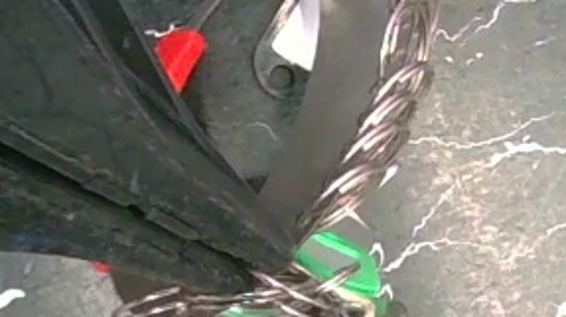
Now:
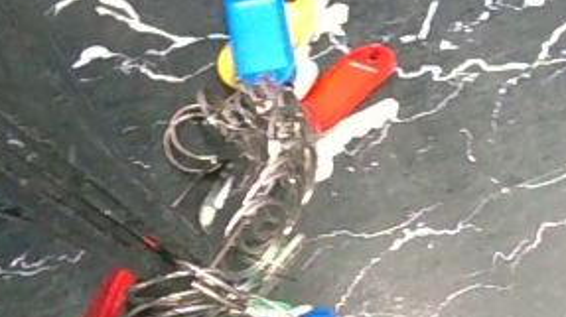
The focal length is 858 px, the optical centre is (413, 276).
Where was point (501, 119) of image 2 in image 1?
out of view
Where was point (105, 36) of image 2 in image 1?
out of view
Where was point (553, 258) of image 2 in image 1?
out of view
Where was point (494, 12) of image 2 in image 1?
out of view
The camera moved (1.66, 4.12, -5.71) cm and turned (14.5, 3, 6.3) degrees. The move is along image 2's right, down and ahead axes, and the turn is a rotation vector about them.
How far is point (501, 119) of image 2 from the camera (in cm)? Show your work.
In image 1: out of view, so can't triangulate
Depth by eye ≈ 33.2 cm
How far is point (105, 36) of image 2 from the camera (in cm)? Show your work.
In image 1: out of view, so can't triangulate
Depth by eye ≈ 31.4 cm
